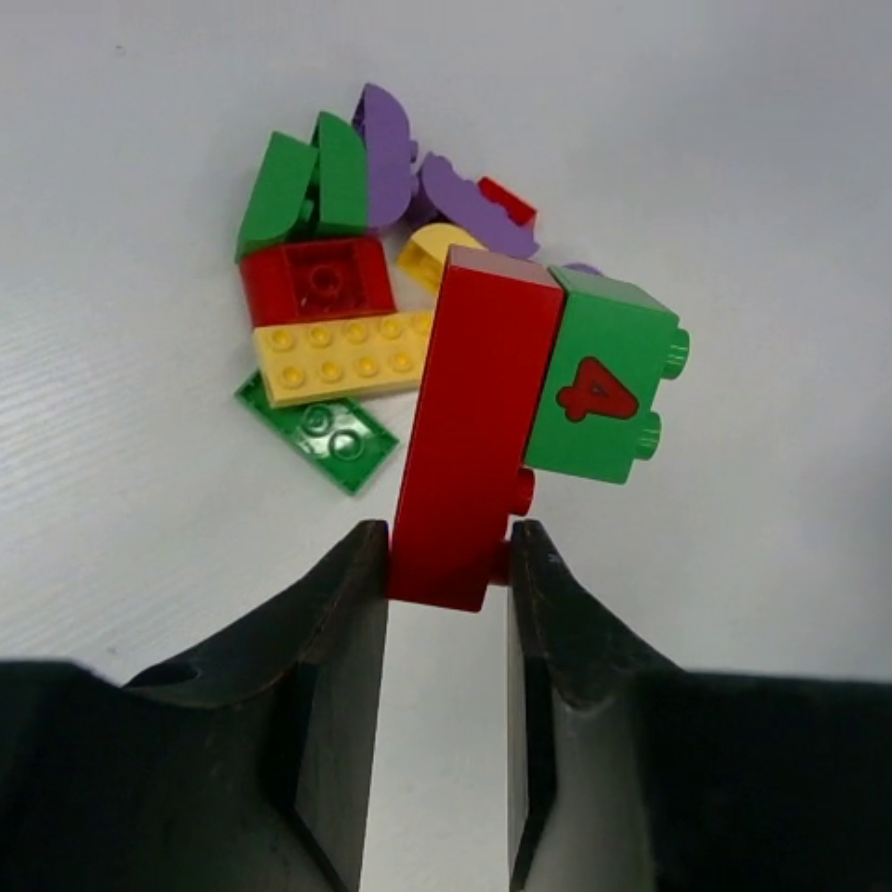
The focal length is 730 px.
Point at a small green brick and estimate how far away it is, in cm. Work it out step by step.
Pixel: (281, 205)
Edge pixels: (251, 194), (311, 213)
Span in pixels = √((311 - 251)² + (213 - 194)²) = 63 px
Physical span ≈ 2.4 cm
Distance = focal length · physical span / span in pixels = 730 · 2.4 / 63 = 27.8 cm
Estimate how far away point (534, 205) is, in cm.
35.8
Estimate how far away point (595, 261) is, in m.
0.367
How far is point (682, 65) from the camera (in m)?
0.400
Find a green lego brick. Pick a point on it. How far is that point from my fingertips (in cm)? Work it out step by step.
Where the fingertips would meet: pixel (440, 540), depth ≈ 14.9 cm
Green lego brick: pixel (335, 435), depth ≈ 30.6 cm
Ahead = object depth - fingertip depth = 30.6 - 14.9 = 15.7 cm
Right of the fingertips ≈ -5.0 cm
Down from the fingertips ≈ -2.6 cm
Straight-line distance = √(ahead² + right² + down²) = √(15.7² + (-5.0)² + (-2.6)²) = 16.7 cm
